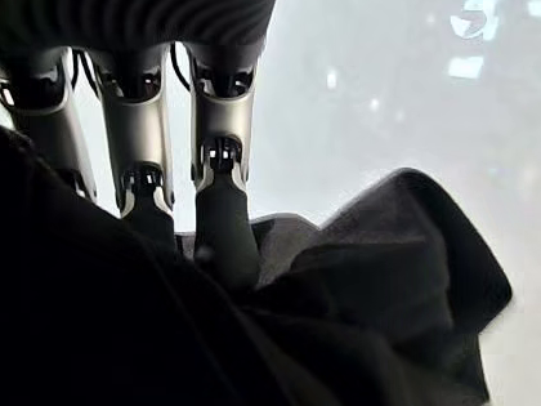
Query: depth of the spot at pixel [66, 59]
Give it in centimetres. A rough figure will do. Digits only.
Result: 11
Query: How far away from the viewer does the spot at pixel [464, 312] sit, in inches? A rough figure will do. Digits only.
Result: 5
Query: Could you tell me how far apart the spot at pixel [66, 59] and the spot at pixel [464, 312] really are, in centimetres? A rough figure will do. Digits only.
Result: 14
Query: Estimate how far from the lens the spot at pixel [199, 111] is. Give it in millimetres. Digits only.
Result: 123
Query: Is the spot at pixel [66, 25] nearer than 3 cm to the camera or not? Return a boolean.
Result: False
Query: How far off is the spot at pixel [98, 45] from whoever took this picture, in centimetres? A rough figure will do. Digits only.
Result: 7
